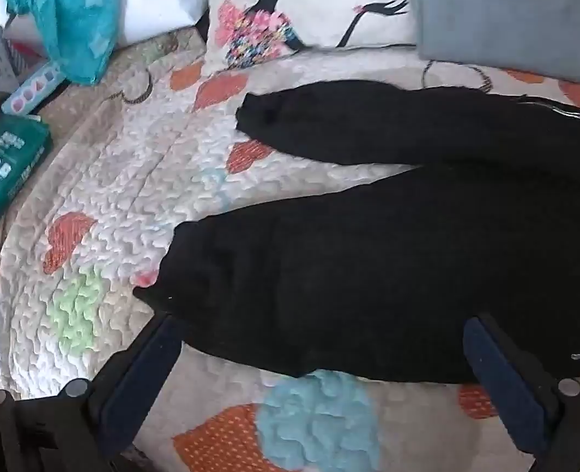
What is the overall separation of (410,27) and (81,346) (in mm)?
580

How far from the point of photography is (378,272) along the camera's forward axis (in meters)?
0.23

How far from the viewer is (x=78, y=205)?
0.38 meters

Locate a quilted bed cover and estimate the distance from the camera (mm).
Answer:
(116, 241), 328 mm

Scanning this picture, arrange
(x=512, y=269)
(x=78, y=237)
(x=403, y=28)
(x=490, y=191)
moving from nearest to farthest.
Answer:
(x=512, y=269) → (x=490, y=191) → (x=78, y=237) → (x=403, y=28)

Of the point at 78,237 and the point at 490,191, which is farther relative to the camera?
the point at 78,237

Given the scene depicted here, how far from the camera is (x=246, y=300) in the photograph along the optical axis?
24.4 cm

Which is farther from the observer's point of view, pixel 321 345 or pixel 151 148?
pixel 151 148

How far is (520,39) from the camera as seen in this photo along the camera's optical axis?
34.0 centimetres

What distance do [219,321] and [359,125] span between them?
0.24 meters

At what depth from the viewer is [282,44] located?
0.47m

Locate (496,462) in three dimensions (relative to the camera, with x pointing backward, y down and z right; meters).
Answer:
(-0.137, 0.139, 0.117)

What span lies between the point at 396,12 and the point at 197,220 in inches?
16.12

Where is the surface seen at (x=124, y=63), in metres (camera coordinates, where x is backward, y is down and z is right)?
(-0.579, -0.354, -0.361)

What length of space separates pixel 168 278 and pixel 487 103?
14.67 inches

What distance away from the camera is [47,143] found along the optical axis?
43.3 cm

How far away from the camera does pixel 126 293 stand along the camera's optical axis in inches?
11.00

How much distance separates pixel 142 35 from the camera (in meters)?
0.57
